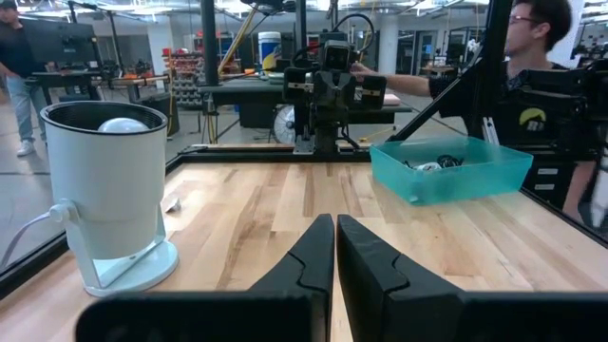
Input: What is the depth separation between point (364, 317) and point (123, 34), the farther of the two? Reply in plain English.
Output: 308.4 centimetres, approximately.
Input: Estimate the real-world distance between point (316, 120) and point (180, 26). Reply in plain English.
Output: About 313.4 centimetres apart.
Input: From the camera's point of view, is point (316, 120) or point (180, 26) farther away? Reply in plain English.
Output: It's point (180, 26).
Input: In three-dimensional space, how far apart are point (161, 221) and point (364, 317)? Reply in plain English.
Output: My estimate is 35.5 centimetres.
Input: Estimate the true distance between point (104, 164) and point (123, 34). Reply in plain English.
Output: I get 363.8 centimetres.
